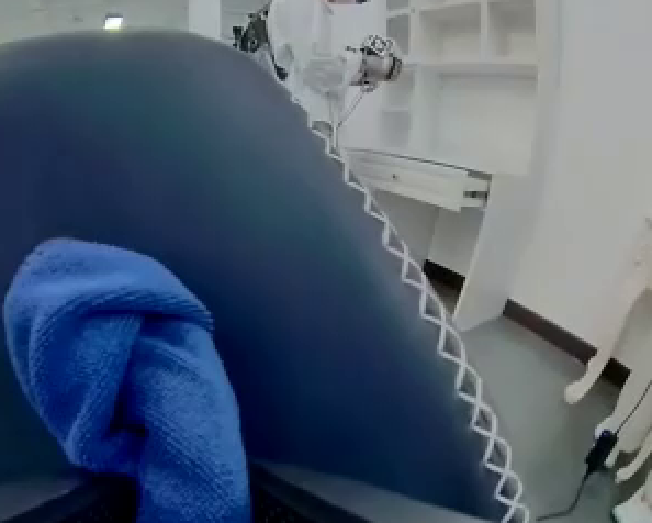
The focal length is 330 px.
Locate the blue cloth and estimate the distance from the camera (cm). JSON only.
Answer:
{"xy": [130, 409], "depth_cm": 7.1}

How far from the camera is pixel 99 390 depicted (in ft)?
0.220

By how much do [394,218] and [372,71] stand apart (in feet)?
2.973

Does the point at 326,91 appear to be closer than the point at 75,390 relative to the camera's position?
No

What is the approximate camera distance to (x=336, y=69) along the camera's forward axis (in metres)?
1.105

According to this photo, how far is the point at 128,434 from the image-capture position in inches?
2.78

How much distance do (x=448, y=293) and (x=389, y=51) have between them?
4.367 feet

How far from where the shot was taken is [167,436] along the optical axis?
70mm

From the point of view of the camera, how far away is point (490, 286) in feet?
5.456

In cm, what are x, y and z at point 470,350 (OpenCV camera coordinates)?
(66.1, 37.4, 151.6)

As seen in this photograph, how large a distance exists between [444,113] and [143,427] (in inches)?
87.64

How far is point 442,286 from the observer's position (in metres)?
2.116

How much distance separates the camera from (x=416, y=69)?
1.866m

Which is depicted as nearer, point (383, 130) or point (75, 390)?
point (75, 390)

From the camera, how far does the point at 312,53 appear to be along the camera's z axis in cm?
106.7

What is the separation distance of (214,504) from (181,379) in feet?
0.112

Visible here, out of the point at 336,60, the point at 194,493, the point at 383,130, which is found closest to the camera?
the point at 194,493

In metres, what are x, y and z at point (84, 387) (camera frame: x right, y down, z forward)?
(-0.061, 0.033, 0.067)
